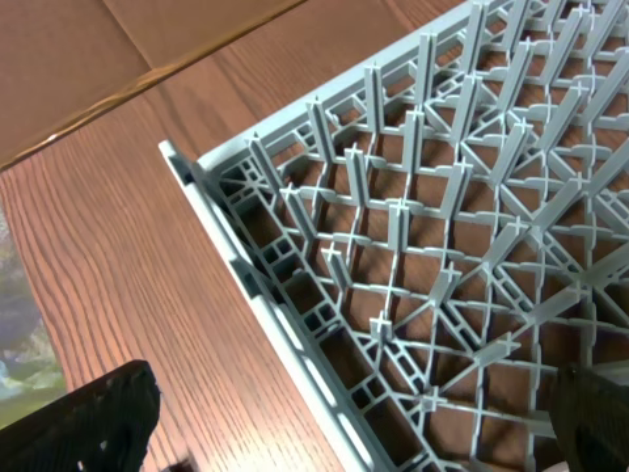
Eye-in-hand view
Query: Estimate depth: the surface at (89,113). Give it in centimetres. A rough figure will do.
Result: 48 centimetres or so.
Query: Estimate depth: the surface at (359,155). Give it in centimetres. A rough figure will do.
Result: 33 centimetres or so.
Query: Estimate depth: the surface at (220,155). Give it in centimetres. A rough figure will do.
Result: 40 centimetres or so.
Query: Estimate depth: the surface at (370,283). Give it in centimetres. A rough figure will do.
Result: 35 centimetres or so.
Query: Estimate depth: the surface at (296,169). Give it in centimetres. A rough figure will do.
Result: 40 centimetres or so.
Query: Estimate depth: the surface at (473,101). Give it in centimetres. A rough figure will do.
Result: 33 centimetres or so.
